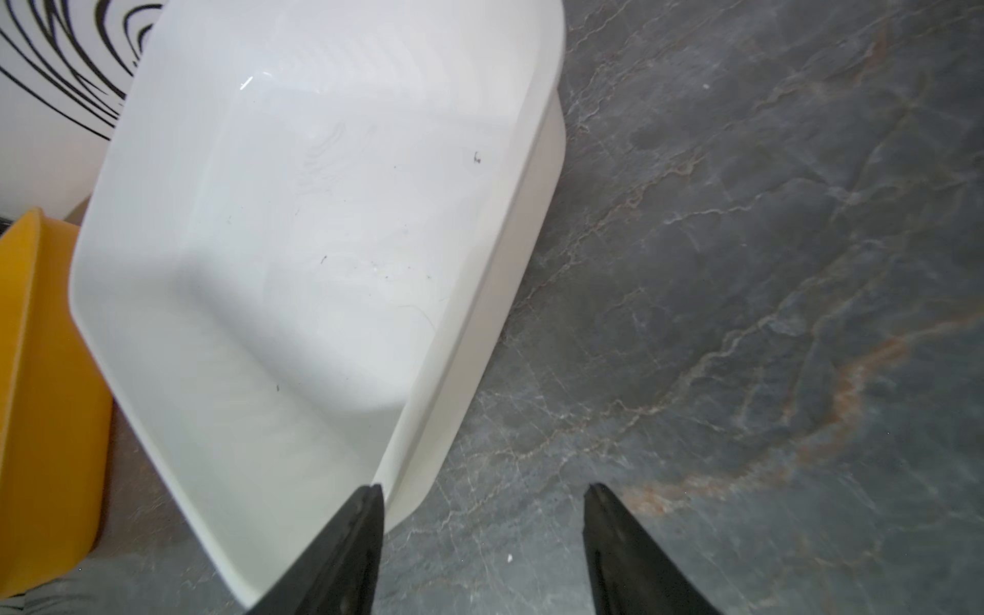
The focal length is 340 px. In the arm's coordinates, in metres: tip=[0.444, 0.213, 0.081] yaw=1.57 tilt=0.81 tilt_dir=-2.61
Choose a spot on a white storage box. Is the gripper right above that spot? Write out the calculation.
White storage box: pixel (326, 184)
Going straight down, the gripper lands at: (555, 457)
Error right in the picture ~ -0.155 m
Error up in the picture ~ 0.158 m
Picture right, in the arm's axes = (cos(yaw), sin(yaw)) = (cos(1.57), sin(1.57)) = (0.001, 1.000)
Picture up, in the arm's axes = (-sin(yaw), cos(yaw)) = (-1.000, 0.001)
Move = error right * picture right + error up * picture up = -0.155 * (0.001, 1.000) + 0.158 * (-1.000, 0.001) = (-0.158, -0.155) m
New position = tip + move = (0.444, 0.213) + (-0.158, -0.155) = (0.286, 0.058) m
Distance to move = sqrt((-0.158)**2 + (-0.155)**2) = 0.221 m
Lined up (within 0.02 m)? 0.221 >= 0.02, so no
